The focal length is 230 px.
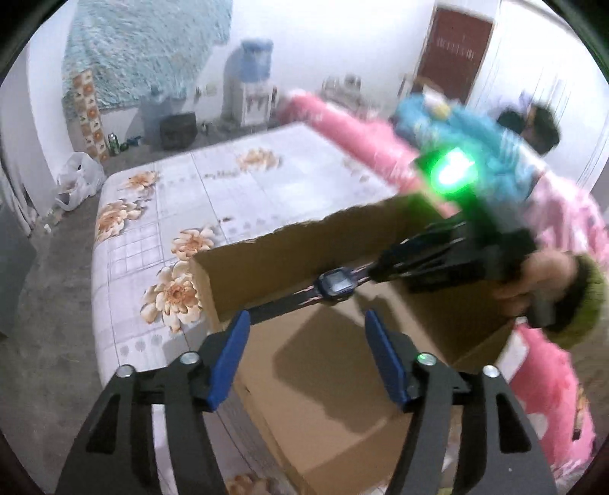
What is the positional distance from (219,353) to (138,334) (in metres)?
0.231

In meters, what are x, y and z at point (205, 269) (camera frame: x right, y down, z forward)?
(-0.094, 0.012, 0.208)

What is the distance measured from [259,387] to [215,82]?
2.009 m

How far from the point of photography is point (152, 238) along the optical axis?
316mm

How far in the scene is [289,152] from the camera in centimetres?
52.3

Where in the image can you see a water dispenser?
[249, 88]

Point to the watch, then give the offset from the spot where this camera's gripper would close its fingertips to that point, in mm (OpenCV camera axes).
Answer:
(335, 284), offset (40, 0, 169)

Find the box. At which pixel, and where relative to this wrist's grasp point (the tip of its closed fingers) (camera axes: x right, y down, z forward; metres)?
(312, 244), offset (0.009, -0.049, 0.136)

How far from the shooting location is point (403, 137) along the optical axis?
2.063 ft

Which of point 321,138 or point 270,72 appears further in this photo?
point 270,72

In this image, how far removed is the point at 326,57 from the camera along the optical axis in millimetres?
1515

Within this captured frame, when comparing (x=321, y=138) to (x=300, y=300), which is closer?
(x=300, y=300)

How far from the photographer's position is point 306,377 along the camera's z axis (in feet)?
0.761

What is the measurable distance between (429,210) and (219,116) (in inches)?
76.96

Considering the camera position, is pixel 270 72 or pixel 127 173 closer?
pixel 127 173

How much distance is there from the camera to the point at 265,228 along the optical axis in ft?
1.197

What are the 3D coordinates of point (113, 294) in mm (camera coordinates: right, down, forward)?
(-270, 53, 246)

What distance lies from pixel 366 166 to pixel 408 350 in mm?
511

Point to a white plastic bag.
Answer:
[78, 179]

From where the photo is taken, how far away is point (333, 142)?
0.573 meters

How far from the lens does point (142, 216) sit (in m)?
0.340
